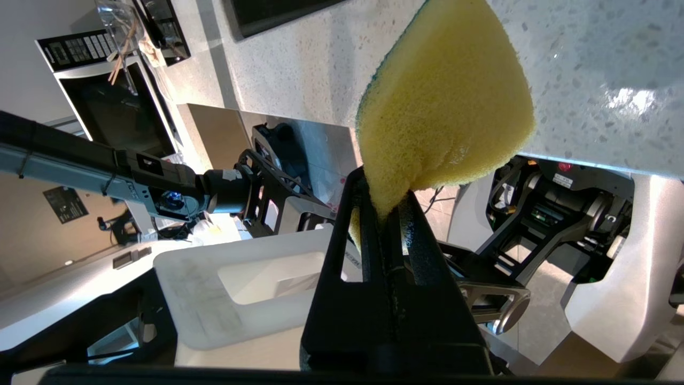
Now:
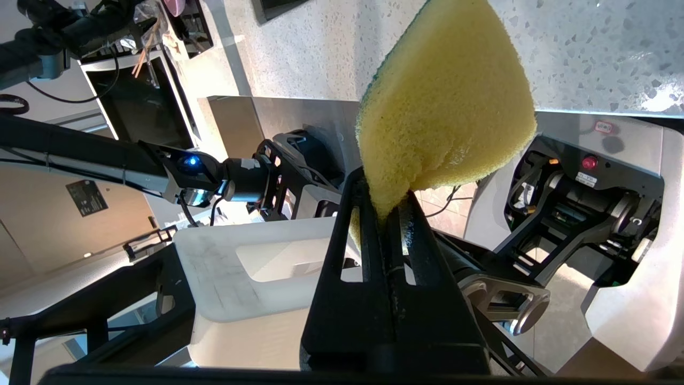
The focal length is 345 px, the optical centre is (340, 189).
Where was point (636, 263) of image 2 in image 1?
[610, 259]
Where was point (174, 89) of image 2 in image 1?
[153, 96]
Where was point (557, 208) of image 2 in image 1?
[536, 208]
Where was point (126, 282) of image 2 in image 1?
[105, 310]
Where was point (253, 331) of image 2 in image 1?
[235, 357]
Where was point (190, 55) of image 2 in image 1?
[168, 62]
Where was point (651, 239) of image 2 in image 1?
[624, 237]
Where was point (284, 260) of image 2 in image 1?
[268, 278]
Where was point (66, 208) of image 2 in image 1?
[44, 215]
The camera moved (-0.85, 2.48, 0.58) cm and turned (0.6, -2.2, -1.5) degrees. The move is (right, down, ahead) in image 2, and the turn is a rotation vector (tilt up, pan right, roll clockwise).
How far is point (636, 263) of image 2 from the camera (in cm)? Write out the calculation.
Match in image 1: (610, 259)
Lens distortion: too large to triangulate
Depth ≈ 82.0 cm
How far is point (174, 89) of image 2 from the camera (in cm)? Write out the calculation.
Match in image 1: (153, 96)
Lens distortion: small
Corrected for the turn = (153, 96) rotated by (-0.6, 2.2, 1.5) degrees = (173, 97)
Parallax in y = 97 − 89 = 8 px, too small to triangulate
Depth ≈ 138.5 cm
